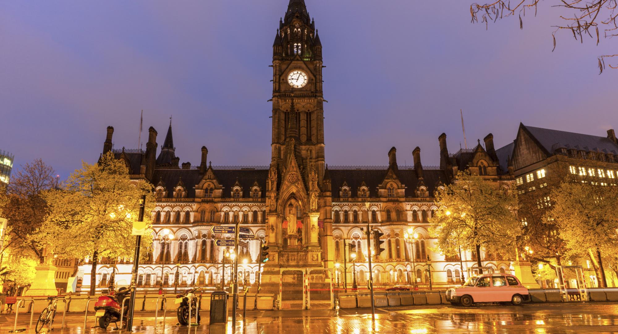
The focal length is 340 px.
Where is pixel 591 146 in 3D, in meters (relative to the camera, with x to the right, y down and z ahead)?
(52.71, -3.83, 64.06)

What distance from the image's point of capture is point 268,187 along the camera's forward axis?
50938mm

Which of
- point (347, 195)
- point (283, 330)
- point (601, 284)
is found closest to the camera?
point (283, 330)

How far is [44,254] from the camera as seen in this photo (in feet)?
88.4

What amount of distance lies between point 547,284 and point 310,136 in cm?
4302

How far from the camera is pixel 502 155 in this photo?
72.4 metres

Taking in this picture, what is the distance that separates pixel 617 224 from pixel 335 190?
1517 inches

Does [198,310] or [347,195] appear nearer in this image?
[198,310]

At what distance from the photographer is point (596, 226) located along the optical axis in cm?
3091

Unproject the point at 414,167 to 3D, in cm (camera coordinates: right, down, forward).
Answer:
(2005, 3, 6506)

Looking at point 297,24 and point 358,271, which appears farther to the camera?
point 297,24

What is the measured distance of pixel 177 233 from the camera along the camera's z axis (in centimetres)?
5556

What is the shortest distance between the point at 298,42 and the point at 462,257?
4825 cm

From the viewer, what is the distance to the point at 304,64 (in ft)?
208

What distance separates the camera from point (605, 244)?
30.4m

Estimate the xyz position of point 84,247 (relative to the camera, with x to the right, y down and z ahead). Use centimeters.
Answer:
(-1844, 660, 2817)

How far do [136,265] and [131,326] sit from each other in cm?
218

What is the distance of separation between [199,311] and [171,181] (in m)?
48.7

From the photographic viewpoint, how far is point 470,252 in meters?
55.0

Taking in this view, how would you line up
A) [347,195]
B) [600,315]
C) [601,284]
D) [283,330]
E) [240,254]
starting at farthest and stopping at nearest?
[347,195], [240,254], [601,284], [600,315], [283,330]

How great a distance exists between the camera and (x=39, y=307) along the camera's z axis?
20328 millimetres

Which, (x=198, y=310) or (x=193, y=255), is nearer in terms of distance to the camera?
(x=198, y=310)

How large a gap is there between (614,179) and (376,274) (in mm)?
42041
